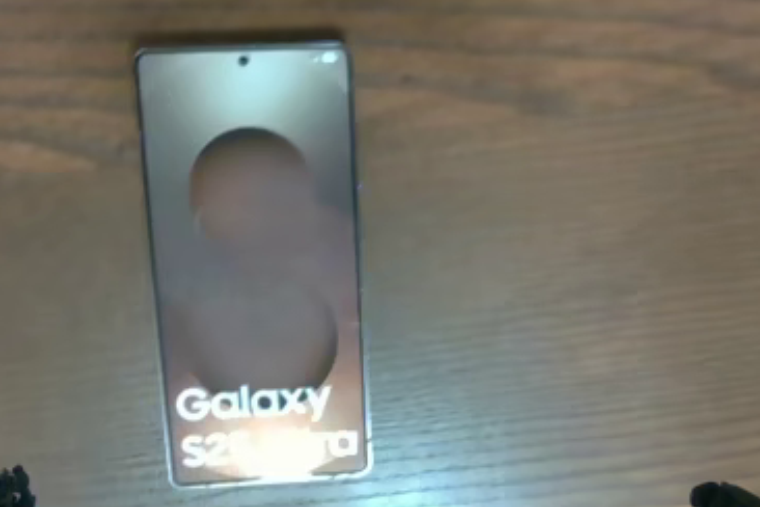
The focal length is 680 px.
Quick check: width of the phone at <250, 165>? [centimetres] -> 7.5 cm
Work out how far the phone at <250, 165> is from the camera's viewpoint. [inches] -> About 9.6 in from the camera.
